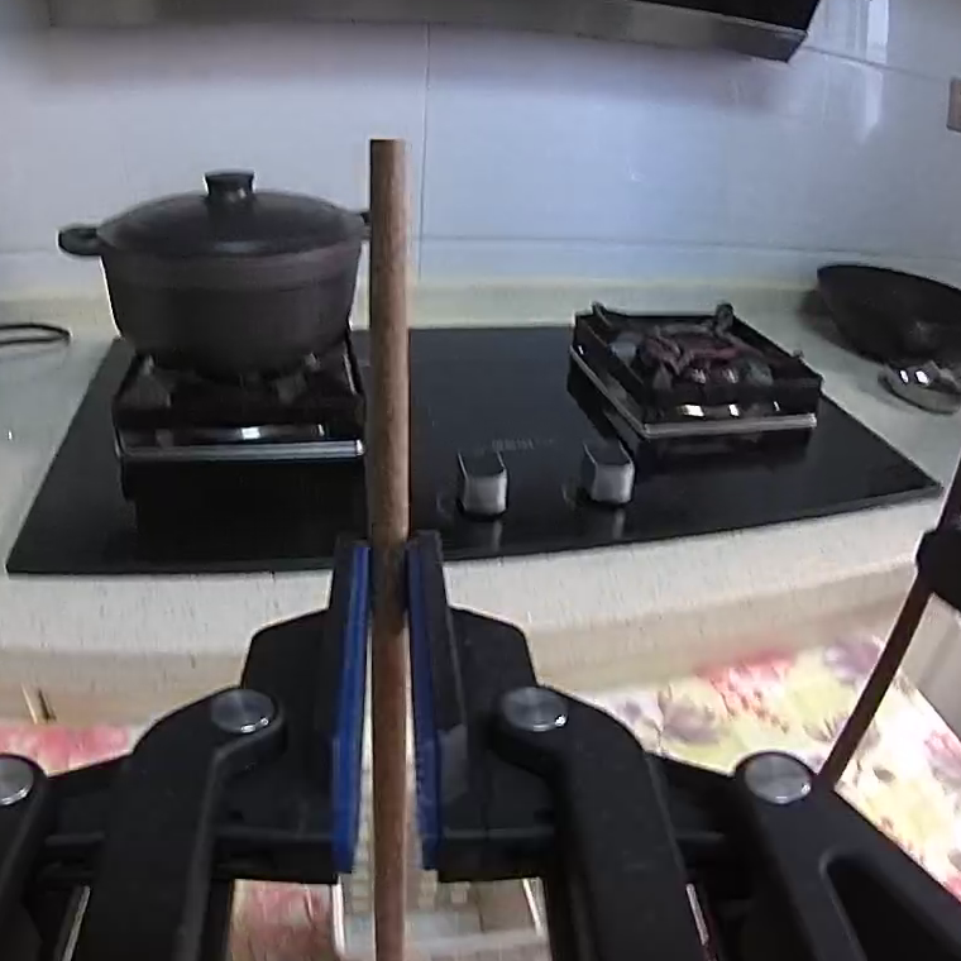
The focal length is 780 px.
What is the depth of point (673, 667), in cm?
51.9
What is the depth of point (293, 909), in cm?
35.8
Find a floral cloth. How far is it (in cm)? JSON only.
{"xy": [914, 783], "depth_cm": 40.4}
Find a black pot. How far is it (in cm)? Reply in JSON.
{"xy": [226, 281], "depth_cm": 57.8}
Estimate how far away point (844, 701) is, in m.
0.491
